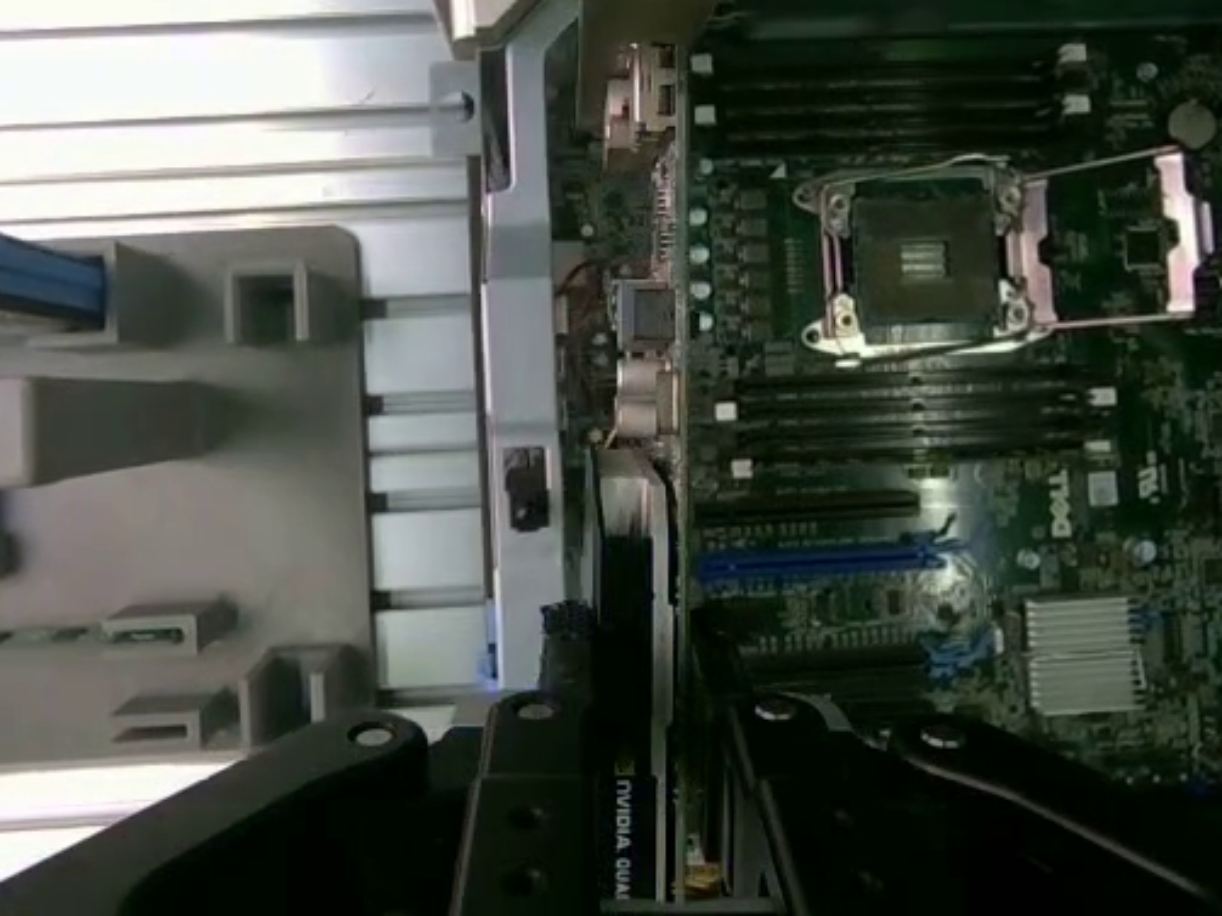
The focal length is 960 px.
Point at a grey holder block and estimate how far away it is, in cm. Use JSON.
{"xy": [6, 431], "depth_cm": 24.8}
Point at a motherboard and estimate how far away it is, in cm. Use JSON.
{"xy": [972, 477], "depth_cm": 38.0}
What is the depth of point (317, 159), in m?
0.40
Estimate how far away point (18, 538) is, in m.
0.38
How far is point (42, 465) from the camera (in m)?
0.25
